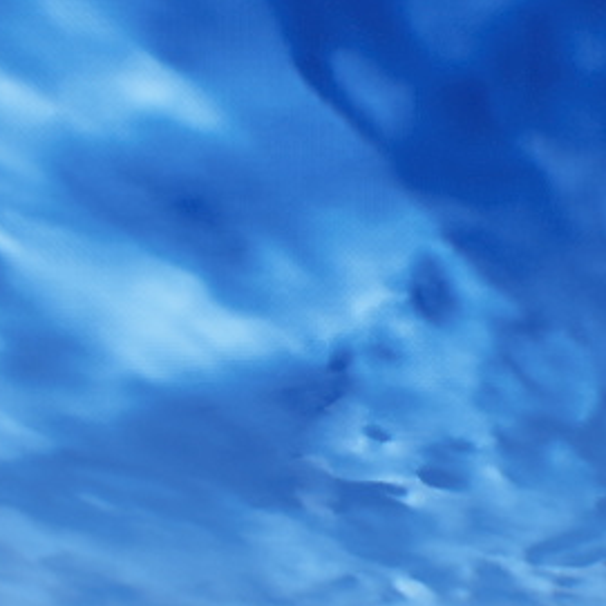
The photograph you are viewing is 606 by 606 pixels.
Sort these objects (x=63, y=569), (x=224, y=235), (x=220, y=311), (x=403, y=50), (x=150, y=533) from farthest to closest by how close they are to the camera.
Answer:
(x=63, y=569)
(x=150, y=533)
(x=220, y=311)
(x=224, y=235)
(x=403, y=50)

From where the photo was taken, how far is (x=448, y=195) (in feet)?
27.5

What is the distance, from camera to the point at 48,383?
428 inches

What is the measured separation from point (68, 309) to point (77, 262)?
33.9 inches

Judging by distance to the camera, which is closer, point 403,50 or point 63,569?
point 403,50

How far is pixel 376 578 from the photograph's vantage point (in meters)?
13.9

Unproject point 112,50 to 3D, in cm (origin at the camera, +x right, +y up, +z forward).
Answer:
(-191, 251, 762)

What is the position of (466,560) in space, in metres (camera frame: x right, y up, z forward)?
(3.17, -5.01, 13.30)

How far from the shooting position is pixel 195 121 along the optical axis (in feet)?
26.4

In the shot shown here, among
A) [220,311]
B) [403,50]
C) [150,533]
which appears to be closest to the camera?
[403,50]

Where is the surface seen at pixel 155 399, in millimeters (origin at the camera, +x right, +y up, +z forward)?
(-2241, -1527, 10938)

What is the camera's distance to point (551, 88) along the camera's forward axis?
296 inches

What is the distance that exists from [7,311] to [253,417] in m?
3.82

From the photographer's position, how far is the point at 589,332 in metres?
9.50

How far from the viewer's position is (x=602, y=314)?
929 cm

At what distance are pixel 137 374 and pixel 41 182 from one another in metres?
3.21

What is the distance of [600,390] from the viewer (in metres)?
10.2

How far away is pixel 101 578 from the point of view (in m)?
14.6

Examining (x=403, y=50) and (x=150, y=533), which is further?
(x=150, y=533)

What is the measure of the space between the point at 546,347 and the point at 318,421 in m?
3.58

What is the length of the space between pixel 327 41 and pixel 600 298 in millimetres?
4711

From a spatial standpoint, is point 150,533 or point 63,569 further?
point 63,569

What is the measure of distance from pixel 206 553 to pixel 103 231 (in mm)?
7498
